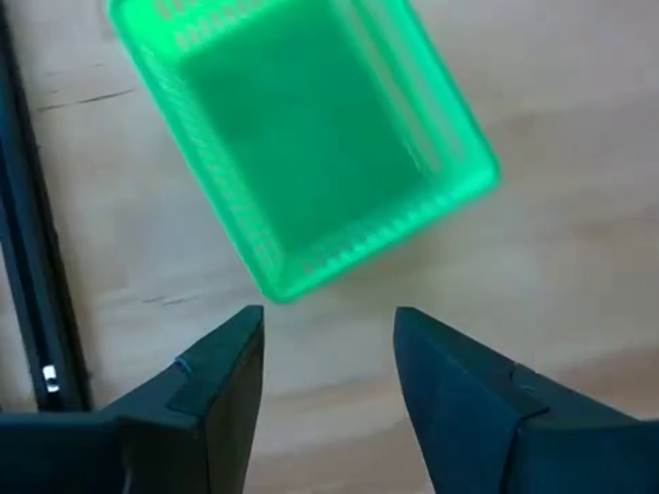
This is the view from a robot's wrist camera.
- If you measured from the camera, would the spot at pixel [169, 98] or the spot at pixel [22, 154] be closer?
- The spot at pixel [169, 98]
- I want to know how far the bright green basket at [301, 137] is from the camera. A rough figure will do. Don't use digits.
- Twenty-four centimetres
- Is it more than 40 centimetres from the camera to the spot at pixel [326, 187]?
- No
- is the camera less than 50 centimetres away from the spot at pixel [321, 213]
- Yes
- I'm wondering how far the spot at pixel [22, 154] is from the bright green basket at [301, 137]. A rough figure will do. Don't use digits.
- Fifteen centimetres
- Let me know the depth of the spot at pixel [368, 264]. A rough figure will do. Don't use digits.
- Twenty-four centimetres
